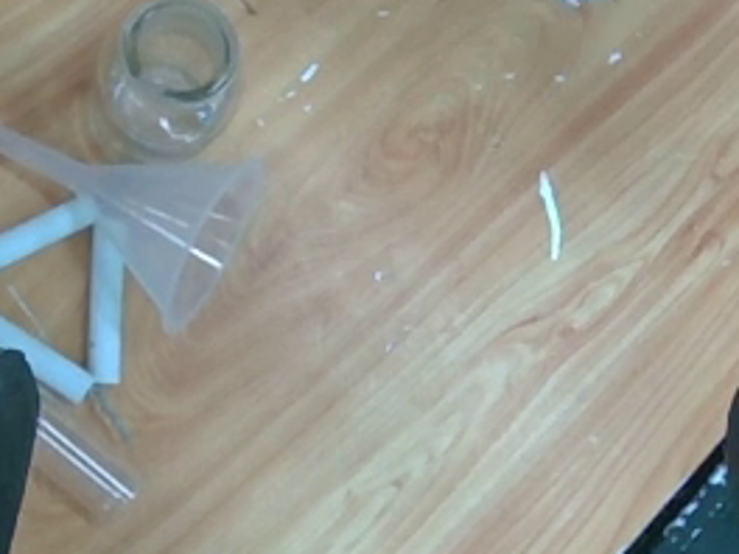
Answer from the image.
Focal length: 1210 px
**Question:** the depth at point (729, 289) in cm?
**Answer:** The camera is 48.1 cm from point (729, 289).

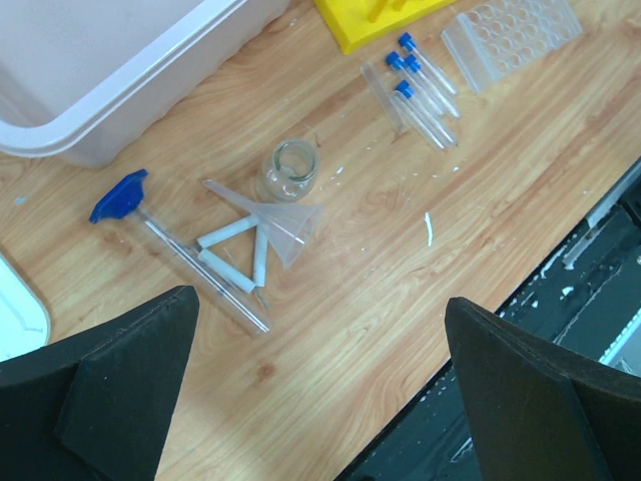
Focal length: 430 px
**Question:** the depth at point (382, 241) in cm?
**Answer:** The camera is 41.9 cm from point (382, 241).

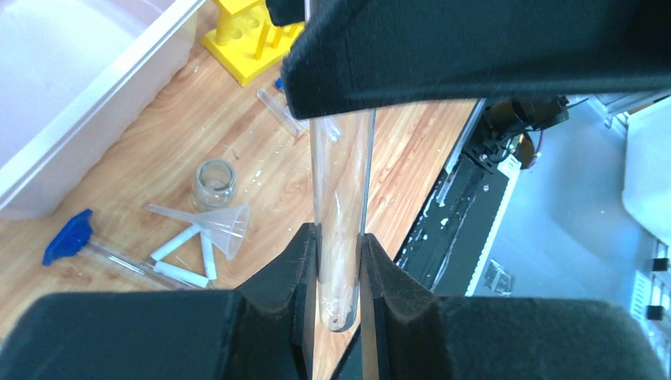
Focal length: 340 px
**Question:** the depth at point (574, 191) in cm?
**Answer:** The camera is 65.6 cm from point (574, 191).

